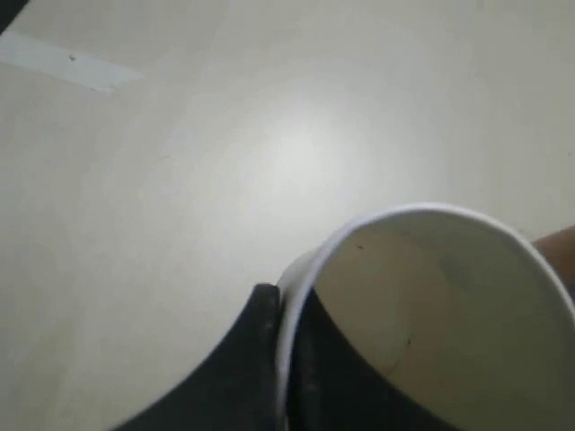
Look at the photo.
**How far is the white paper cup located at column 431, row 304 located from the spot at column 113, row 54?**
0.208 meters

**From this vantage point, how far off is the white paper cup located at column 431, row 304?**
0.150 meters

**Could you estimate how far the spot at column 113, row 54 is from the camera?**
0.246 meters

